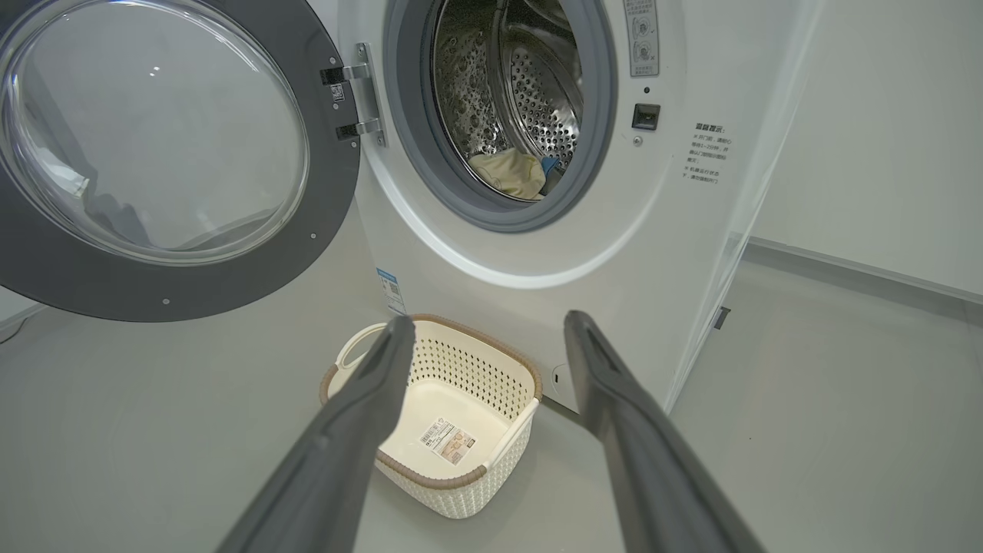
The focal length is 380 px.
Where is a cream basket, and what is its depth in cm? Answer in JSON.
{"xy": [451, 450], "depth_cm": 58.7}
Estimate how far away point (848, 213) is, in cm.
77.6
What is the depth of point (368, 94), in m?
0.541
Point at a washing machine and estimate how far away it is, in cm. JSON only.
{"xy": [544, 135], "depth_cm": 70.3}
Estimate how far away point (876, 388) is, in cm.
64.3
